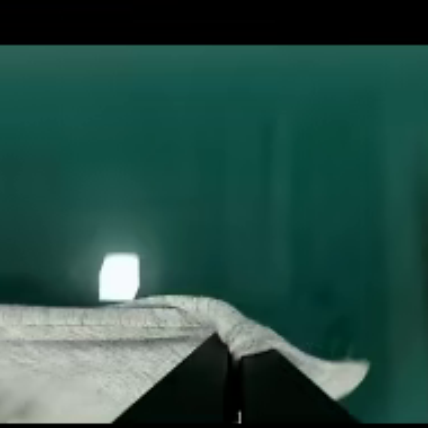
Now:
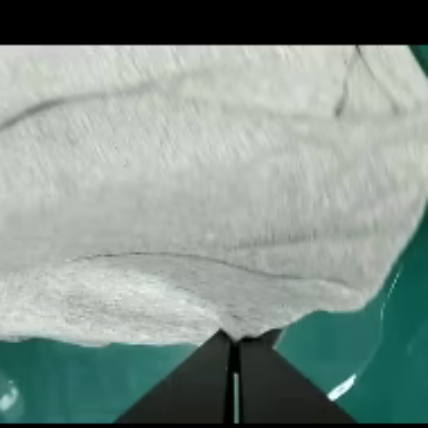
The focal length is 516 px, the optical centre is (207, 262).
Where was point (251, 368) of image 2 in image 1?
on the gripper
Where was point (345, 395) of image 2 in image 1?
out of view
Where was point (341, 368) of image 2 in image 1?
out of view
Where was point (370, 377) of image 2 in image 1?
out of view
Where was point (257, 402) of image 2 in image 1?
on the gripper
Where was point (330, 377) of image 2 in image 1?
out of view
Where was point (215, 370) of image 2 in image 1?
on the gripper
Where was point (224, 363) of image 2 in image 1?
on the gripper
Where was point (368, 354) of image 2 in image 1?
out of view
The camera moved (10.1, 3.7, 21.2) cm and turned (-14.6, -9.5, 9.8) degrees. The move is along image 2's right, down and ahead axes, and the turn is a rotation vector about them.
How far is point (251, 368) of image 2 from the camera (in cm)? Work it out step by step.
Match in image 1: it moves with the camera, so can't triangulate
Depth ≈ 13.2 cm
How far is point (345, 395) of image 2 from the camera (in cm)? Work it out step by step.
Match in image 1: out of view, so can't triangulate
Depth ≈ 33.2 cm
